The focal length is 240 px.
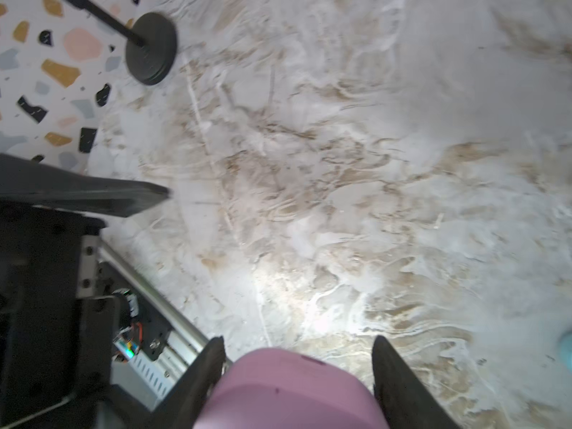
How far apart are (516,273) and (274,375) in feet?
0.956

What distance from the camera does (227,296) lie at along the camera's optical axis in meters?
0.377

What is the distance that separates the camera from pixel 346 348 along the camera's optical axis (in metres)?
0.303

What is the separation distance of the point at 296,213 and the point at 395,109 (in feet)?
0.577

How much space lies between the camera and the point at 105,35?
0.507 metres

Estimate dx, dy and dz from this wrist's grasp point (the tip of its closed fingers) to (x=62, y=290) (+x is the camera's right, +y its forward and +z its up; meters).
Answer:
(-0.137, 0.056, 0.007)

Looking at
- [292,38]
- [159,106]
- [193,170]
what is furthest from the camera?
[159,106]

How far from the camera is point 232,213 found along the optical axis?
1.230 feet

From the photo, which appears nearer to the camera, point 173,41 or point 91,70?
point 173,41

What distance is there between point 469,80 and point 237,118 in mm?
303

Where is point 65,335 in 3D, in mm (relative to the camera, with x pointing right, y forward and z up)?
(-130, 149, -67)

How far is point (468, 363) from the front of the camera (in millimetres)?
250

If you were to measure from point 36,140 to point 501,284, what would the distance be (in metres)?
0.793

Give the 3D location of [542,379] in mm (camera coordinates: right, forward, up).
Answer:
(256, 225, -154)

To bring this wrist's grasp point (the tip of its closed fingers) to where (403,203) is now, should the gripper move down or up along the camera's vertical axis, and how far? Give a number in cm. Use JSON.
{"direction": "up", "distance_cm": 6.2}

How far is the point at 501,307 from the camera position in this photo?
0.240 meters

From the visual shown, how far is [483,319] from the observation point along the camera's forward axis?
246mm

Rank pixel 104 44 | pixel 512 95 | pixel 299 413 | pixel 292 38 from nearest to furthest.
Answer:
pixel 299 413 < pixel 512 95 < pixel 292 38 < pixel 104 44

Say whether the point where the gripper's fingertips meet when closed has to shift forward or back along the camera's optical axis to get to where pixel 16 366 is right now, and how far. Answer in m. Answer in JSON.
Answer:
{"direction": "forward", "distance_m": 0.035}

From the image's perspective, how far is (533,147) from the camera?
231mm

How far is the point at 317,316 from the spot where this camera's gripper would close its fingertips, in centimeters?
24.0

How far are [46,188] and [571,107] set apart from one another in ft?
1.361

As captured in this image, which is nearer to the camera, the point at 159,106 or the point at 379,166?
the point at 379,166

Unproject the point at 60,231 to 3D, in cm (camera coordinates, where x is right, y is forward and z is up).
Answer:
(-13.8, 15.5, -1.0)

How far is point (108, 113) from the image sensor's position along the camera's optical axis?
0.496 m

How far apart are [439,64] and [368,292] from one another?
0.266 metres

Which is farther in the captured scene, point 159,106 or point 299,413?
point 159,106
